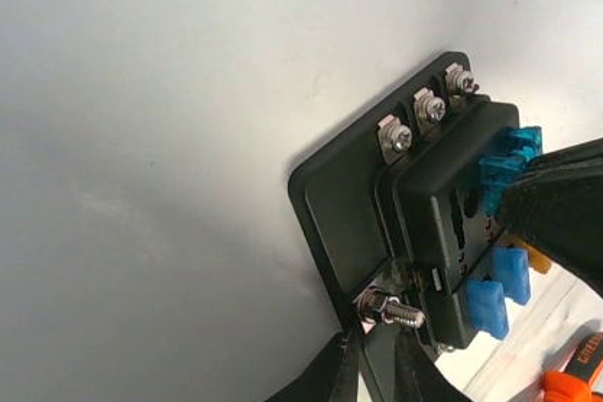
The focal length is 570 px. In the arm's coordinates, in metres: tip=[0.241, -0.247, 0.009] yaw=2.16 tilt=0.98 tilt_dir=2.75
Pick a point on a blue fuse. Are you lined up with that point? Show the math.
Blue fuse: at (485, 295)
Going straight down, the gripper lands at: (349, 338)
Gap right in the picture ≈ 0.020 m
Gap up in the picture ≈ 0.013 m
Picture right, in the arm's axes = (cos(yaw), sin(yaw)) = (cos(2.16), sin(2.16)) = (-0.556, 0.831)
Picture up, in the arm's axes = (-sin(yaw), cos(yaw)) = (-0.831, -0.556)
Move = gap right × picture right + gap up × picture up = 0.020 × (-0.556, 0.831) + 0.013 × (-0.831, -0.556) = (-0.022, 0.009) m
New position = tip + move = (0.241, -0.247) + (-0.022, 0.009) = (0.219, -0.238) m
Distance to move = √((-0.022)² + 0.009²) = 0.024 m
Lined up (within 0.02 m)? 0.024 ≥ 0.02, so no
